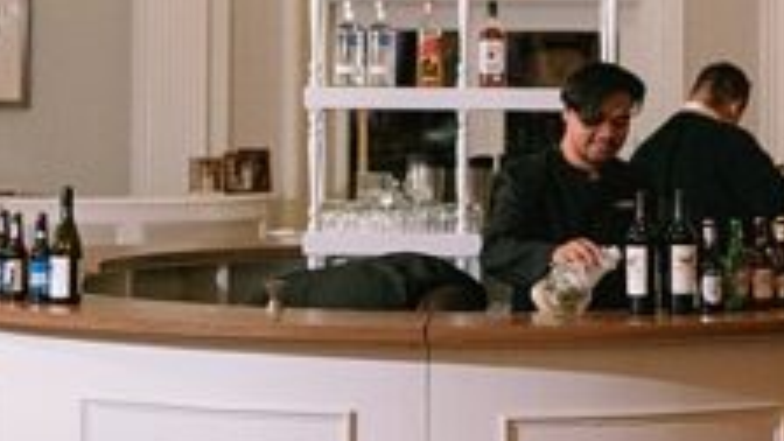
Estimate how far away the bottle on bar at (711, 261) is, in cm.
528.9
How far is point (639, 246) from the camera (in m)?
5.270
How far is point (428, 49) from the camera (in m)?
6.699
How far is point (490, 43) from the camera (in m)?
6.684
